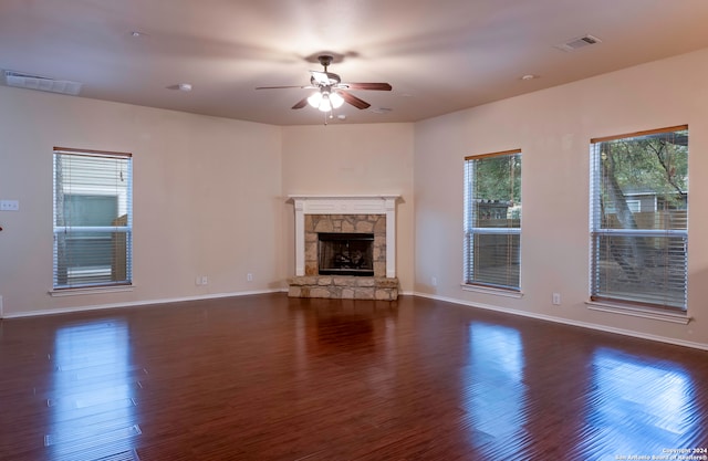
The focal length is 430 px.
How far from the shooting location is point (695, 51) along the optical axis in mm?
4027

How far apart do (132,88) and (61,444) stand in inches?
166

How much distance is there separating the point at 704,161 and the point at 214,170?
6.05 meters

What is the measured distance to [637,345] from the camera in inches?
163

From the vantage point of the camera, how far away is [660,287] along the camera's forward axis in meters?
4.36

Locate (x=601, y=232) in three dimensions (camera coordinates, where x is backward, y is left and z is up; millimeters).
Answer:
(-4805, -2755, -25)

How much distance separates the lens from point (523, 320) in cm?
521

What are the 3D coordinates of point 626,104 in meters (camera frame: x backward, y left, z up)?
(-4.52, -2.86, 1.32)

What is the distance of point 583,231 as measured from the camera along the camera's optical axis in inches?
193

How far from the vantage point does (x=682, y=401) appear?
2818 millimetres

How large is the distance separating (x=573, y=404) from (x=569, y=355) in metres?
1.14

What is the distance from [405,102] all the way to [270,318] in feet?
10.9

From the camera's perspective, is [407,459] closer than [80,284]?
Yes

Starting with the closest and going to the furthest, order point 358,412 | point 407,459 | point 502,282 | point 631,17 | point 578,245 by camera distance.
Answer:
1. point 407,459
2. point 358,412
3. point 631,17
4. point 578,245
5. point 502,282

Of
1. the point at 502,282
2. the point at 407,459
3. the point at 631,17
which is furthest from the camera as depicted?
the point at 502,282

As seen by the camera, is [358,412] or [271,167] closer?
[358,412]

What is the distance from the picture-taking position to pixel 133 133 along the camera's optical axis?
236 inches

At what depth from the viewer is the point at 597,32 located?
3.61 metres

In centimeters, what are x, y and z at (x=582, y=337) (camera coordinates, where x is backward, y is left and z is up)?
(-441, -233, -110)

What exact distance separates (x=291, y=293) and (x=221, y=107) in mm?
2969

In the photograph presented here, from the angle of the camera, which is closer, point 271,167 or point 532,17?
point 532,17

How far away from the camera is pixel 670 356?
3781 mm

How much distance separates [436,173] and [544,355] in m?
3.47
